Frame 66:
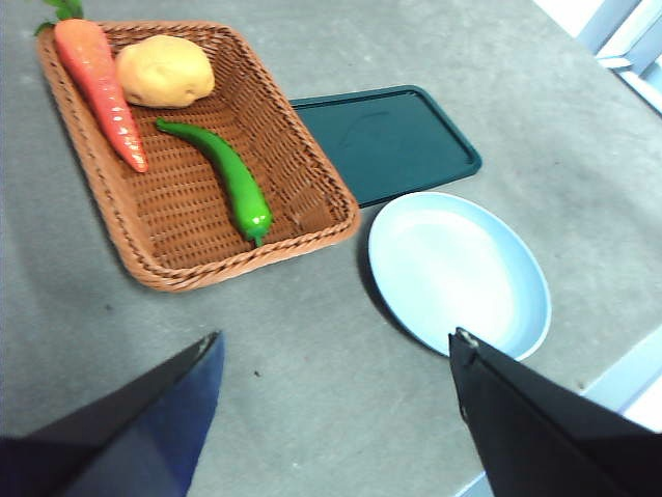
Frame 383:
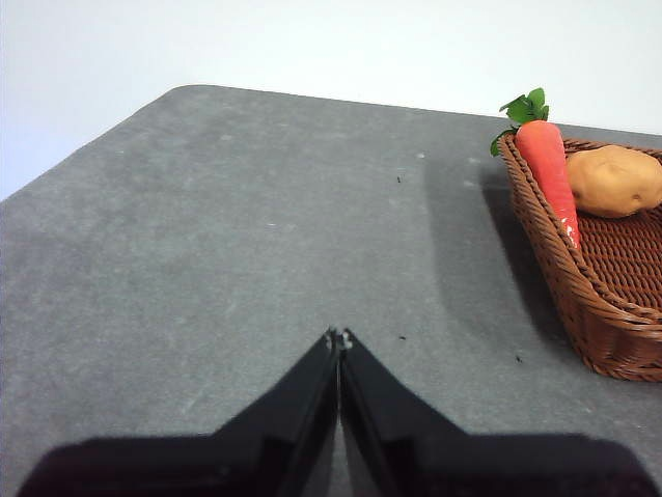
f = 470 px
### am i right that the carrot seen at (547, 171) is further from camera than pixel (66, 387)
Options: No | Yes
Yes

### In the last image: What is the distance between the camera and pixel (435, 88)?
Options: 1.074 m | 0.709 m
0.709 m

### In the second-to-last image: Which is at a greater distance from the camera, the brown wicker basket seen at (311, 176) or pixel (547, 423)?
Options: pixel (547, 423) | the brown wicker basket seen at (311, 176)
the brown wicker basket seen at (311, 176)

